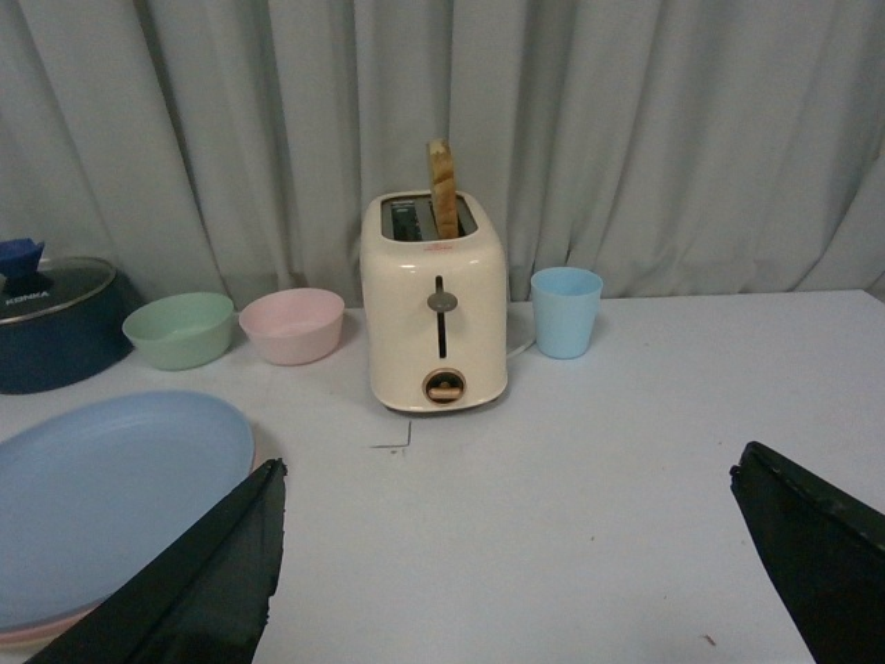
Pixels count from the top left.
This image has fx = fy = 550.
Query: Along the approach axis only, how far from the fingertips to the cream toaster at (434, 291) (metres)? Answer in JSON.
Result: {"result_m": 0.342}
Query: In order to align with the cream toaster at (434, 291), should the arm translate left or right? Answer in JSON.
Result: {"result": "left"}
